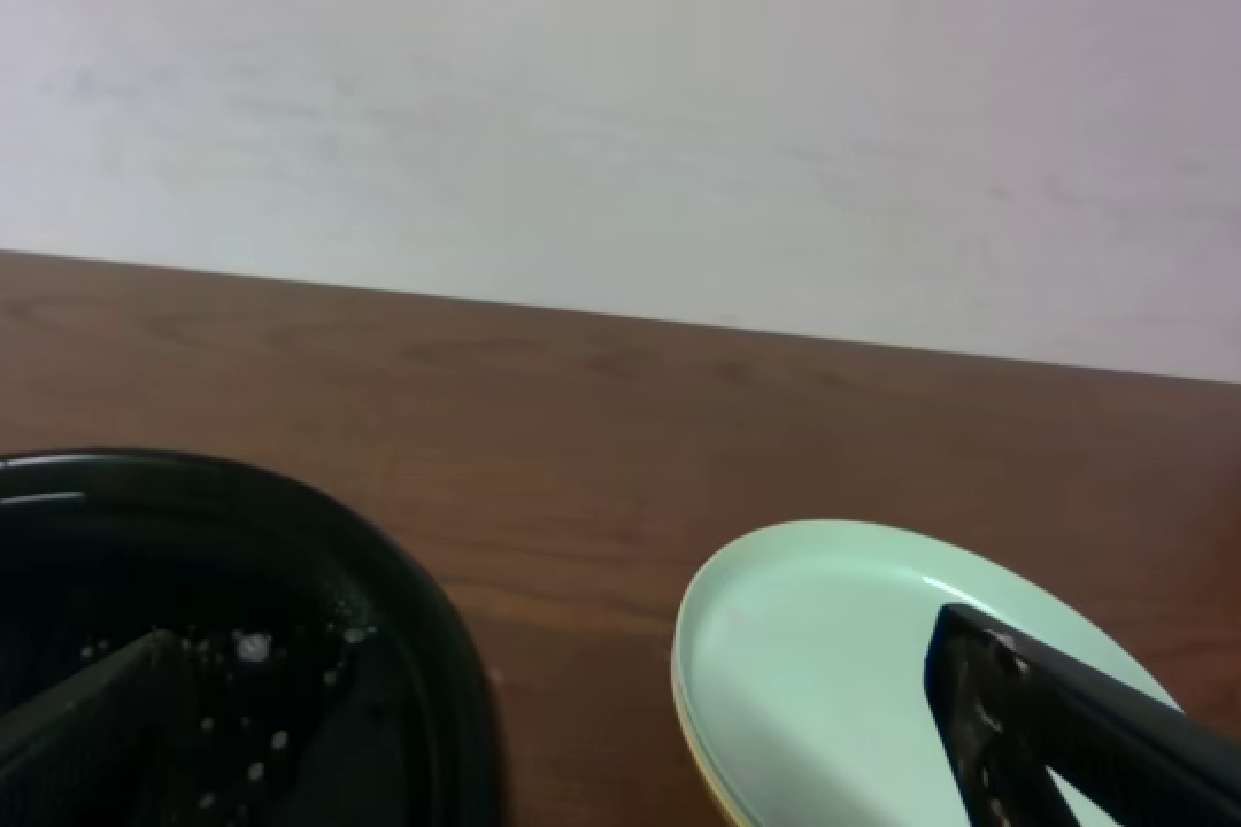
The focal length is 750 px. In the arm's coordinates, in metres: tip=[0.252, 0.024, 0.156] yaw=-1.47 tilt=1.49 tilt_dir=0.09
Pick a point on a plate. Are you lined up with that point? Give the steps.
Plate: at (812, 605)
Where the gripper would land if lowered straight down: below the picture
Gap right in the picture ≈ 0.134 m
Gap up in the picture ≈ 0.183 m
Picture right, in the arm's axes = (cos(yaw), sin(yaw)) = (cos(-1.47), sin(-1.47)) = (0.101, -0.995)
Picture up, in the arm's axes = (-sin(yaw), cos(yaw)) = (0.995, 0.101)
Move = gap right * picture right + gap up * picture up = 0.134 * (0.101, -0.995) + 0.183 * (0.995, 0.101) = (0.196, -0.115) m
Goal = tip + move = (0.252, 0.024) + (0.196, -0.115) = (0.448, -0.091) m
Length of the move = sqrt(0.196^2 + (-0.115)^2) = 0.227 m
Lined up (within 0.02 m)? 0.227 >= 0.02, so no
